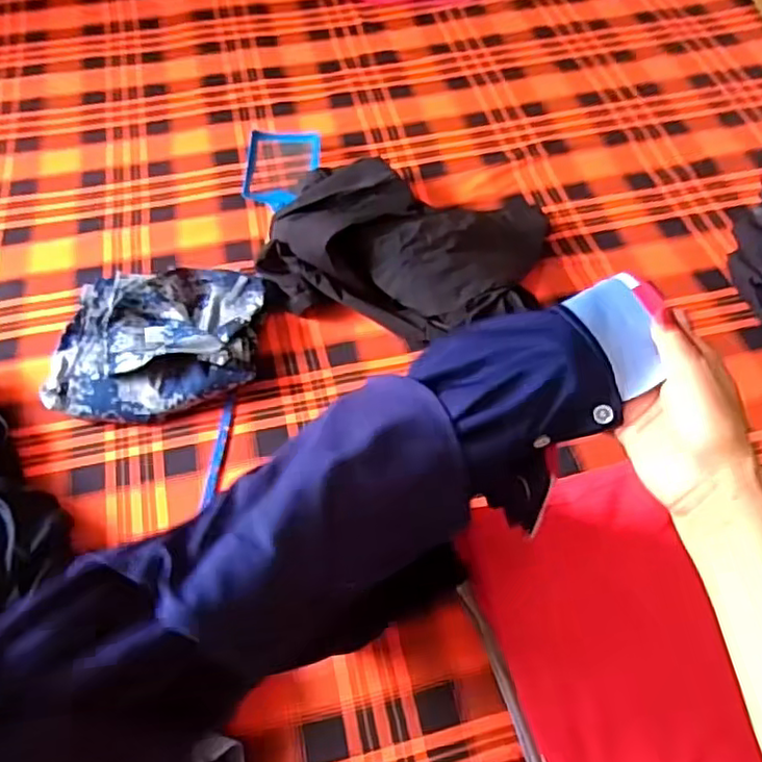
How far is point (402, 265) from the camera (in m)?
0.951
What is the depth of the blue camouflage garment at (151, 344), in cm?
94.4
